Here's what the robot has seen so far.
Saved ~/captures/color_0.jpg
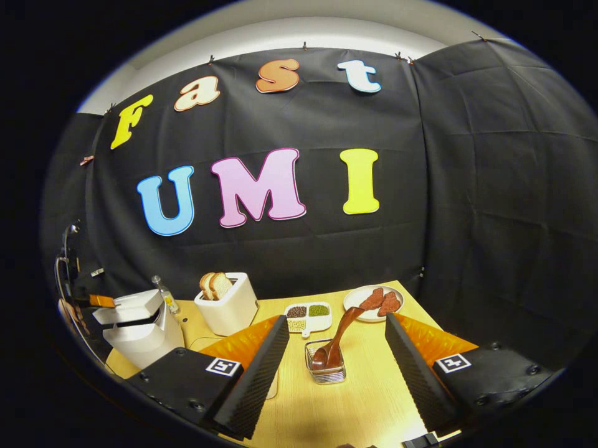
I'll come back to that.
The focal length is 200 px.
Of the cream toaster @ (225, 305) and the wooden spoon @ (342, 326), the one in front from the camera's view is the wooden spoon.
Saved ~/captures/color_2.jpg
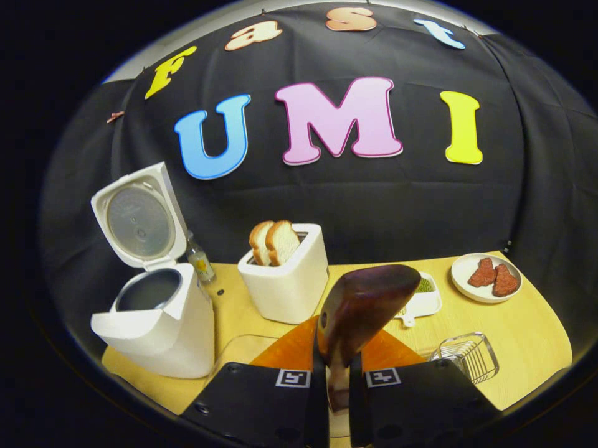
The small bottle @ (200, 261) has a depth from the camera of 21 inches.
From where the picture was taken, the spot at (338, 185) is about 23 inches away.
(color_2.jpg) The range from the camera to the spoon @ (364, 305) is 2 inches.
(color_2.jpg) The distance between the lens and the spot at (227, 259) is 29 inches.
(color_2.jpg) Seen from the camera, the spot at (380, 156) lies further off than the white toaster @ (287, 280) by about 8 inches.
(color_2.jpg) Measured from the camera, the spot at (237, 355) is 12 inches away.
